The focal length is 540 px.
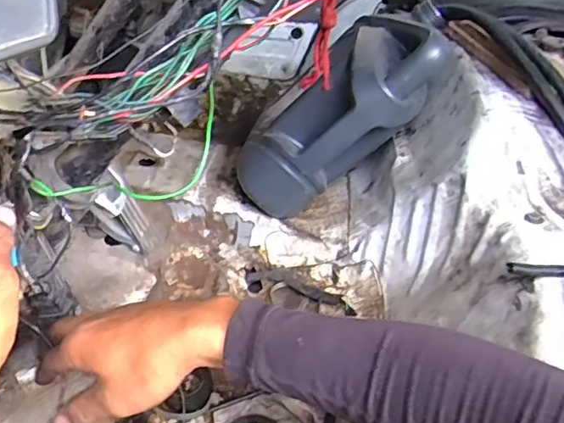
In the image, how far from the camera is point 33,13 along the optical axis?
0.227m

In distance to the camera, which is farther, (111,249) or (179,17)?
(111,249)

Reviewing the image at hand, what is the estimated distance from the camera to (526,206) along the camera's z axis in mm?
584

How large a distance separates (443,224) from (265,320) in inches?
14.07

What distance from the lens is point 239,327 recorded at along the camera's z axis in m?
0.336

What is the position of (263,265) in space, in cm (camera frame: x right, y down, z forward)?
(-3.0, 8.3, 82.1)

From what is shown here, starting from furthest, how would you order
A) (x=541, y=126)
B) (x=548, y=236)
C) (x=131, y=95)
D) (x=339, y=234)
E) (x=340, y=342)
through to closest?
(x=339, y=234), (x=541, y=126), (x=548, y=236), (x=131, y=95), (x=340, y=342)

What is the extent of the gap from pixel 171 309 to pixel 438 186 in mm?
396

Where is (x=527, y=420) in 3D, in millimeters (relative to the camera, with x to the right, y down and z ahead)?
(122, 105, 284)

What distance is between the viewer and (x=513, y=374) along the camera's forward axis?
11.96 inches

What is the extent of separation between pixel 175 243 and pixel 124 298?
5.88 inches

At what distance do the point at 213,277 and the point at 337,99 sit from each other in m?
0.305

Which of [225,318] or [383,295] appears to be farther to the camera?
[383,295]

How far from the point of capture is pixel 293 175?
29.11 inches

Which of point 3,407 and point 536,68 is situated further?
point 536,68

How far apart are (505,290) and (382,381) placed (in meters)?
0.251

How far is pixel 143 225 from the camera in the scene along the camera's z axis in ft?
2.566

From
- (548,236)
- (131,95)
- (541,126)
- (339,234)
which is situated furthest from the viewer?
(339,234)

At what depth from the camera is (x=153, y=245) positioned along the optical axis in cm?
79.4

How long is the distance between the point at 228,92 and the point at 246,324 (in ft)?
3.976

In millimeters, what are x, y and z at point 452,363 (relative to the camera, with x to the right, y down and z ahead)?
(91, 82, 303)

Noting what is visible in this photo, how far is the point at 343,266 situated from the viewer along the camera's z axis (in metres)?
0.769

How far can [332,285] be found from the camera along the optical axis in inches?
30.55
